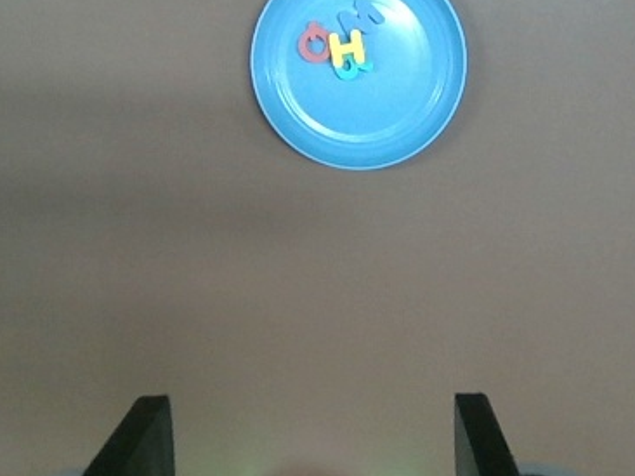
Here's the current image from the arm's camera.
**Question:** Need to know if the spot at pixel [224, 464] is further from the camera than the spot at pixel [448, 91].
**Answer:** yes

